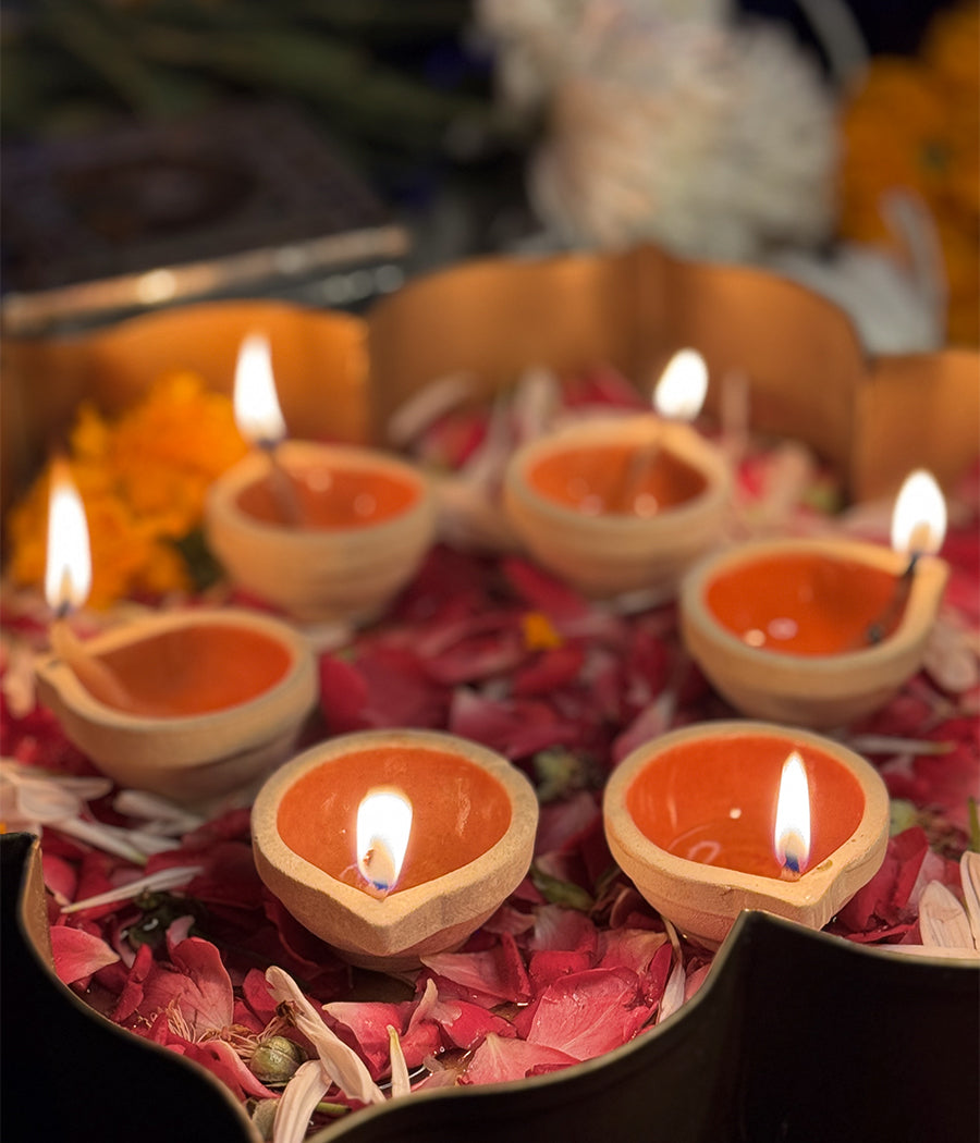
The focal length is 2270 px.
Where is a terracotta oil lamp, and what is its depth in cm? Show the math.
Position in the image: (169, 684)
Edges: (46, 590), (281, 759)
Apparent size = √((281 − 46)² + (759 − 590)²) = 289 px
Actual size ≈ 6.6 cm
Distance = focal length × actual size / apparent size = 2270 × 6.6 / 289 = 51.8 cm
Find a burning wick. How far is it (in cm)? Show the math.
Position in the image: (72, 586)
Edges: (51, 462), (93, 695)
Apparent size = √((93 − 51)² + (695 − 462)²) = 237 px
Actual size ≈ 5.6 cm
Distance = focal length × actual size / apparent size = 2270 × 5.6 / 237 = 53.6 cm
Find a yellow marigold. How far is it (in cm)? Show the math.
Position in the image: (136, 489)
Edges: (40, 584), (219, 393)
Apparent size = √((219 − 40)² + (584 − 393)²) = 262 px
Actual size ≈ 7.1 cm
Distance = focal length × actual size / apparent size = 2270 × 7.1 / 262 = 61.5 cm
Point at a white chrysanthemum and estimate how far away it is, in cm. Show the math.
Position in the image: (689, 143)
Edges: (543, 145), (834, 143)
Apparent size = √((834 − 543)² + (145 − 143)²) = 291 px
Actual size ≈ 9.2 cm
Distance = focal length × actual size / apparent size = 2270 × 9.2 / 291 = 71.8 cm
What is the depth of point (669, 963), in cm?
46.4
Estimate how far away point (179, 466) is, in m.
0.620
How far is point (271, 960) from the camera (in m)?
0.476
